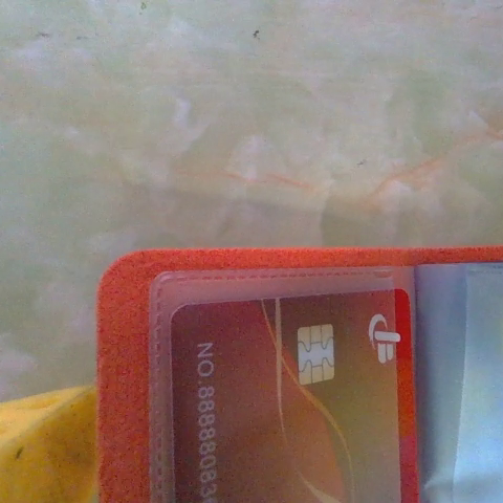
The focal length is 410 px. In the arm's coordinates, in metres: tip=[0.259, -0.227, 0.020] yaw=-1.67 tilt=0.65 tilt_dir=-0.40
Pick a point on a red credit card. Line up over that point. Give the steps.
Red credit card: pixel (294, 406)
Going straight down, the gripper lands at: (314, 379)
Error right in the picture ≈ -0.007 m
Error up in the picture ≈ -0.002 m
Picture right, in the arm's axes = (cos(yaw), sin(yaw)) = (cos(-1.67), sin(-1.67)) = (-0.099, -0.995)
Picture up, in the arm's axes = (-sin(yaw), cos(yaw)) = (0.995, -0.099)
Move = error right * picture right + error up * picture up = -0.007 * (-0.099, -0.995) + (-0.002) * (0.995, -0.099) = (-0.001, 0.007) m
Goal = tip + move = (0.259, -0.227) + (-0.001, 0.007) = (0.258, -0.220) m
Distance to move = sqrt((-0.001)^2 + 0.007^2) = 0.007 m
Lined up already (within 0.02 m)? 0.007 < 0.02, so yes
